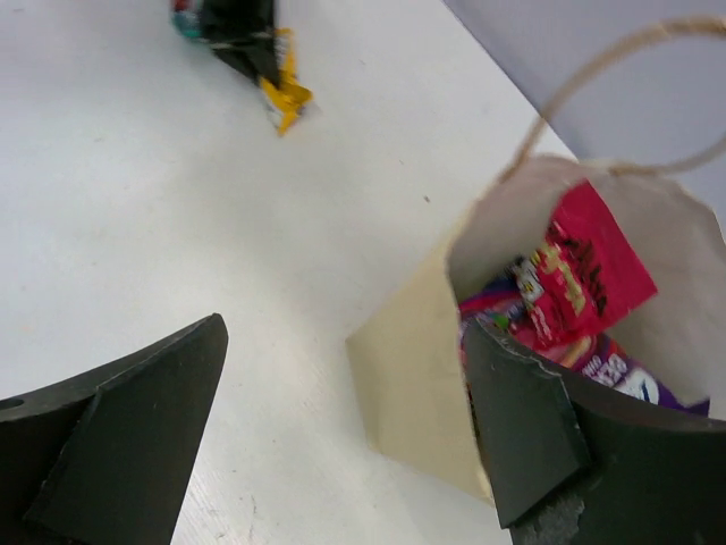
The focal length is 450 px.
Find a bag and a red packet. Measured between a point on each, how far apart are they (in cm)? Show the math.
Bag: at (404, 352), depth ≈ 28.8 cm
Red packet: at (583, 278), depth ≈ 28.6 cm
Offset across the image ≈ 12.5 cm
Depth offset = 28.8 - 28.6 = 0.2 cm
Total distance = √(offset across the image² + depth offset²) = √(12.5² + 0.2²) = 12.5 cm
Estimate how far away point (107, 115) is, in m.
0.50
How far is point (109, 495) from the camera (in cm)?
8.3
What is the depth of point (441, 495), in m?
0.44
